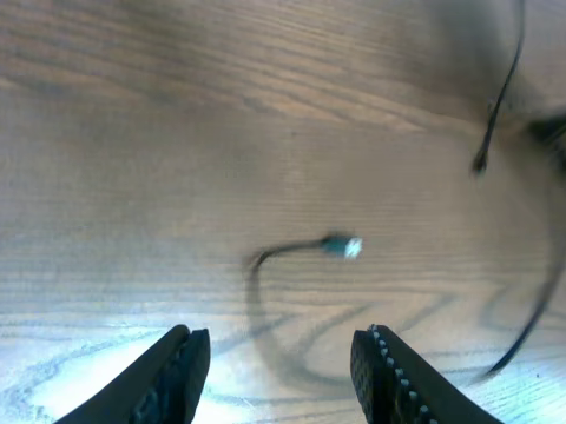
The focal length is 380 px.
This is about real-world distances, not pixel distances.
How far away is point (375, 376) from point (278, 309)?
25.3 cm

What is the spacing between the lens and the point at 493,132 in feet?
1.51

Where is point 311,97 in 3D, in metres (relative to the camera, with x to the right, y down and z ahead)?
(0.027, -0.109, 0.364)

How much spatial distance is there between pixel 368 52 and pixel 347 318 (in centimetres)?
26.9

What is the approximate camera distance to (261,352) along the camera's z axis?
1.065ft

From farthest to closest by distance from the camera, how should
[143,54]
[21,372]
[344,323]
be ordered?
[344,323] → [143,54] → [21,372]

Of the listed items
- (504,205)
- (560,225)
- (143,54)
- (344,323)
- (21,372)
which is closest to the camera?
(21,372)

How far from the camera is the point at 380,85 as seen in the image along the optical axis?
397 mm

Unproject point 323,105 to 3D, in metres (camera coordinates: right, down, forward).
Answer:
(0.039, -0.102, 0.368)

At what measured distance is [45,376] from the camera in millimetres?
262

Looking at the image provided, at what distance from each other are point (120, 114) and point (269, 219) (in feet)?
0.48

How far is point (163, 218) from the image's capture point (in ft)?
0.99

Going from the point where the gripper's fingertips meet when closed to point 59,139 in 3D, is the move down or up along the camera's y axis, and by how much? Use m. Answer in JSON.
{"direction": "up", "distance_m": 0.087}

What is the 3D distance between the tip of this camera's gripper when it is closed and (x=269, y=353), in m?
0.25

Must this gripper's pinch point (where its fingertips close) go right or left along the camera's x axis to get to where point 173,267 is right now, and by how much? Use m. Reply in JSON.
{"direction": "left", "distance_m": 0.085}

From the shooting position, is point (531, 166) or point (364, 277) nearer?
point (364, 277)

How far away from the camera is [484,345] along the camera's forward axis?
428mm

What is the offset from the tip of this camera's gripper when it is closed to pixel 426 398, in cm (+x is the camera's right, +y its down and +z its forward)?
(2.4, -0.4, -3.4)

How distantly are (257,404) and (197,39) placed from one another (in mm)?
312

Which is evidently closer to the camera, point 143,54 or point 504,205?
point 143,54

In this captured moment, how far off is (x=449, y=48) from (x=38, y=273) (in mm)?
468

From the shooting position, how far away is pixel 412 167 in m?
0.41

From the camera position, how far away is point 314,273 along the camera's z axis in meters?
0.35

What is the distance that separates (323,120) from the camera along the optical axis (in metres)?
0.37

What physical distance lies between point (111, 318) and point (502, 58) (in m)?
0.53

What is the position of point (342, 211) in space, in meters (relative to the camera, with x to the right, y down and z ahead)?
(0.057, -0.001, 0.367)
